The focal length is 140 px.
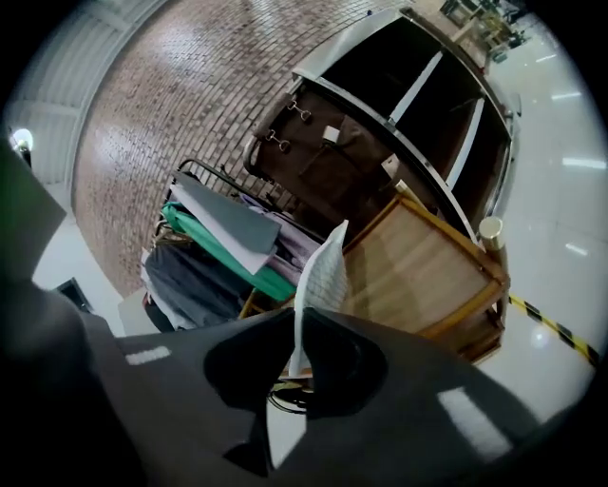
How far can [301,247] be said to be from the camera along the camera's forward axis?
1.755 ft

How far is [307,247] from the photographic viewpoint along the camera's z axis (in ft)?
1.716

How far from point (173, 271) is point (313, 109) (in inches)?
36.48

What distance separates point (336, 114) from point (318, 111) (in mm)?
51

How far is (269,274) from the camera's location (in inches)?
20.57

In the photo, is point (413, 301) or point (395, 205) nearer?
point (413, 301)

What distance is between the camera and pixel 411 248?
20.7 centimetres

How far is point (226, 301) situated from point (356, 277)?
68.2cm

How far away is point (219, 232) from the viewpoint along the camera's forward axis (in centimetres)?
43.8

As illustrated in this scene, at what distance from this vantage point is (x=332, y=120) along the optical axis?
0.328m

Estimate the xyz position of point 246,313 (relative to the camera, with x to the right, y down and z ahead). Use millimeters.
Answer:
(-241, 307, 540)

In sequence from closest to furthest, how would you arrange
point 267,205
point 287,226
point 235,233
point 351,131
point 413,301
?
1. point 413,301
2. point 351,131
3. point 235,233
4. point 287,226
5. point 267,205

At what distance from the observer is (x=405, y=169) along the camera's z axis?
0.333 metres

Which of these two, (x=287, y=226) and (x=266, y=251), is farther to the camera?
(x=287, y=226)

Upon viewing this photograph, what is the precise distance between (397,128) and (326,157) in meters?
0.257

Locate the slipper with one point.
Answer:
(322, 277)

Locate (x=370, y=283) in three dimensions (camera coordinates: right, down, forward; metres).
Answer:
(0.126, 0.083, 0.251)

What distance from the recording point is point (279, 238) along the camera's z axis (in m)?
0.569
